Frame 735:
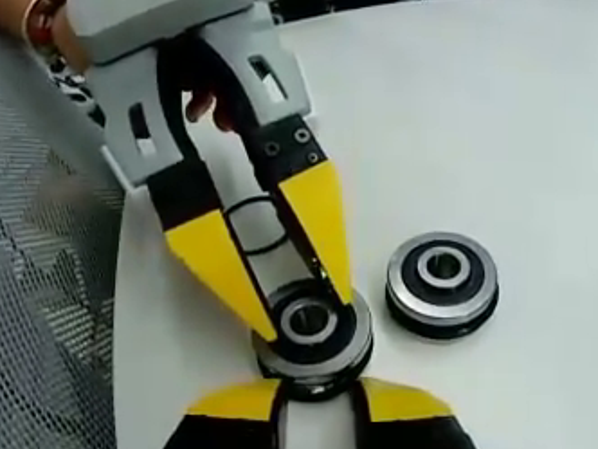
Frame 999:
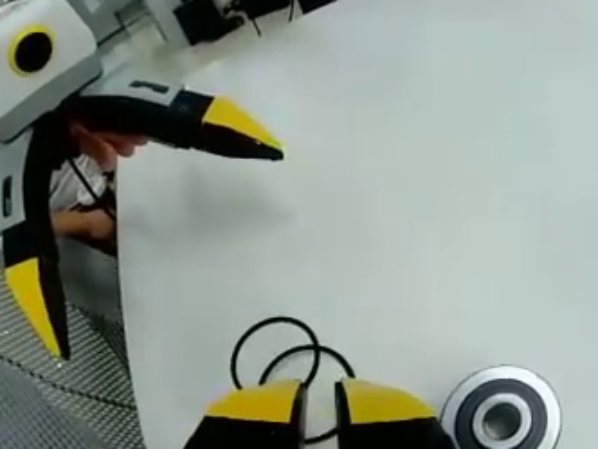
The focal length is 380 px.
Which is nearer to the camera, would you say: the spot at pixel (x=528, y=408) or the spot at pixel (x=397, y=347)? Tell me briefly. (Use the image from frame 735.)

Should be the spot at pixel (x=528, y=408).

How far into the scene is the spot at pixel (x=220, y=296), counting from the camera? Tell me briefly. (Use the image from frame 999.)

The camera is 20.4 centimetres from the spot at pixel (x=220, y=296).

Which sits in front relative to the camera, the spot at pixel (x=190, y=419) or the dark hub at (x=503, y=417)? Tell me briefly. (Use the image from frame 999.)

The dark hub at (x=503, y=417) is closer to the camera.

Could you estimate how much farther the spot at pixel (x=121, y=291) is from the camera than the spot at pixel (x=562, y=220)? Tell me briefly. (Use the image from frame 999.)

It's 8.4 centimetres deeper.

